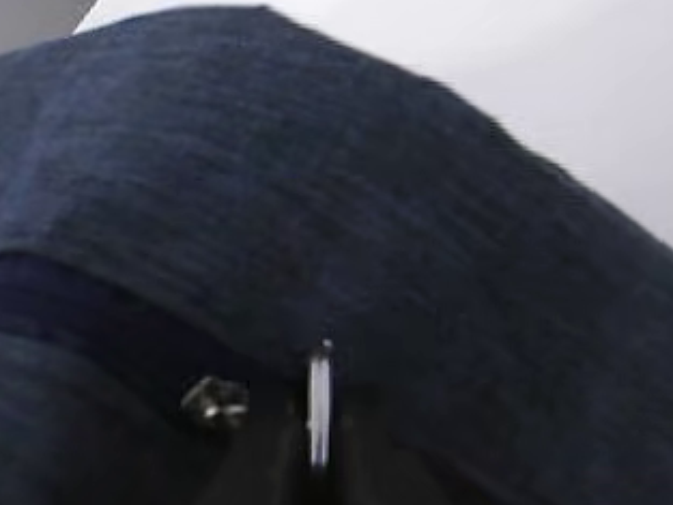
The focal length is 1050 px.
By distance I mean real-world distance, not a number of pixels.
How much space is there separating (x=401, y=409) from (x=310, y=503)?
0.05m

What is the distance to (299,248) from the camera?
0.15 meters

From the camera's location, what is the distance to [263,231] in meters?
0.15

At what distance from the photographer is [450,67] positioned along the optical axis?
452 mm

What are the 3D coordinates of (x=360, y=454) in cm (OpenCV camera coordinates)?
(0.2, 1.9, 10.1)

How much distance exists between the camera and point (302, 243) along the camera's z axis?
150 millimetres

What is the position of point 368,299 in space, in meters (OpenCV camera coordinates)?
(0.005, 0.007, 0.153)

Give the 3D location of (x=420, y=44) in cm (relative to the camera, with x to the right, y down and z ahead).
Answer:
(3.8, -9.5, 47.8)

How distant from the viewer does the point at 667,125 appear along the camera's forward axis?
350 millimetres

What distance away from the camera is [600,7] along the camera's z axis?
40.7 centimetres

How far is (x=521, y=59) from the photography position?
1.384 ft

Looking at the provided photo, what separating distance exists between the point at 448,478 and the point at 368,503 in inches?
2.78

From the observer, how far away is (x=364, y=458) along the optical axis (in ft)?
0.33

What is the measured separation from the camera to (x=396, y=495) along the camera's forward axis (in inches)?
3.69
